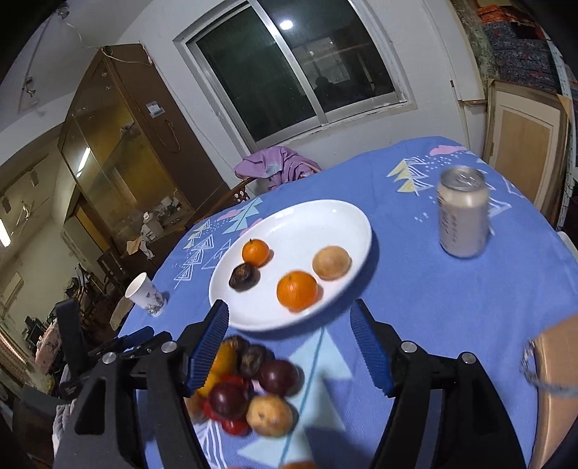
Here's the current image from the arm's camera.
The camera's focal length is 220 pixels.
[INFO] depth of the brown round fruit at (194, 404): 187 mm
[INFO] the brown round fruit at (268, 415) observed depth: 151 mm
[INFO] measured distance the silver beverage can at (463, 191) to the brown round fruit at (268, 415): 271 mm
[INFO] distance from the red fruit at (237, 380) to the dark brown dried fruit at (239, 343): 52 mm
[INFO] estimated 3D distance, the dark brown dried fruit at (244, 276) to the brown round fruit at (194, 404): 196 mm
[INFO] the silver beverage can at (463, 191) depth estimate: 161 mm
